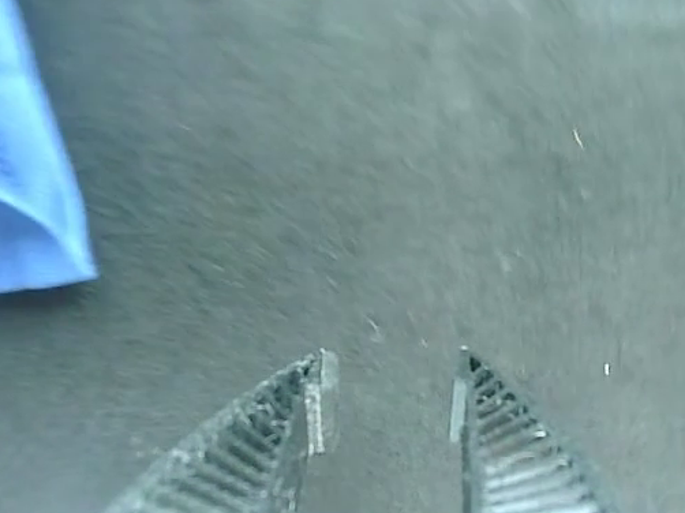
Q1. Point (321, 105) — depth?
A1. around 15.8 cm

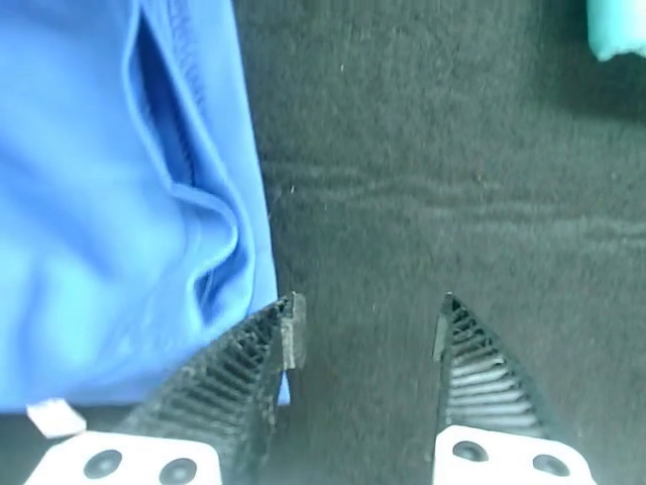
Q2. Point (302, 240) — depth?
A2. around 15.8 cm

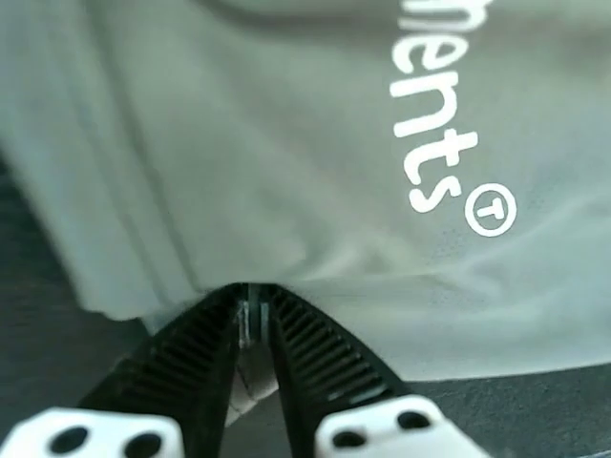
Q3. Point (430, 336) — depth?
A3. around 14.7 cm

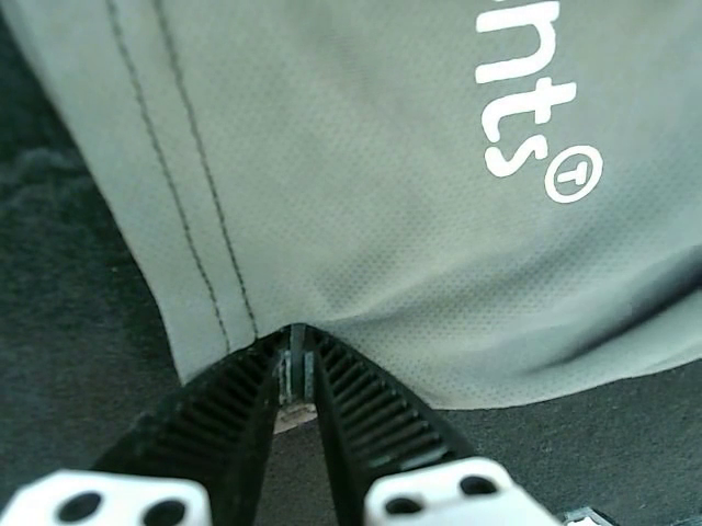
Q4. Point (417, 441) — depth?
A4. around 8.8 cm

